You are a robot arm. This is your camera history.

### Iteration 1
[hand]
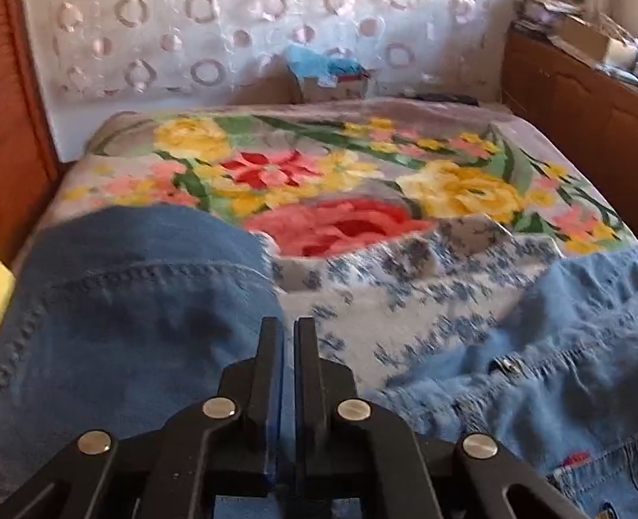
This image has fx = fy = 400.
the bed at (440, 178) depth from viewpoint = 36 inches
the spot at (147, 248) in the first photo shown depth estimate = 7 inches

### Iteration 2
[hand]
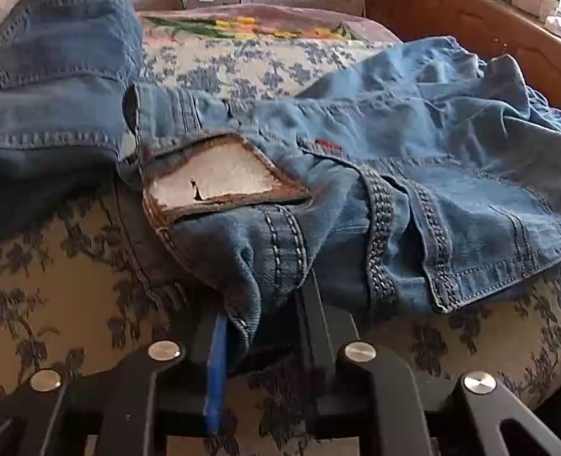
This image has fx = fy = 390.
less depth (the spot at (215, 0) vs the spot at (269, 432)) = the spot at (269, 432)
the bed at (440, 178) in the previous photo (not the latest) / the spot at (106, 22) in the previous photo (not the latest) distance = 59 inches
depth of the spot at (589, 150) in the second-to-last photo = 53 inches
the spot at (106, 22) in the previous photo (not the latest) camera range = 53 inches
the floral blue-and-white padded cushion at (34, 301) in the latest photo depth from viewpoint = 7 inches
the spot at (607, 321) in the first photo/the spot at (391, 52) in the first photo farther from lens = the spot at (391, 52) in the first photo
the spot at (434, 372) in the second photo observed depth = 7 inches
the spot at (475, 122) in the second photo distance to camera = 12 inches
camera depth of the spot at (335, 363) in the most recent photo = 3 inches
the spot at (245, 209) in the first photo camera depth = 30 inches
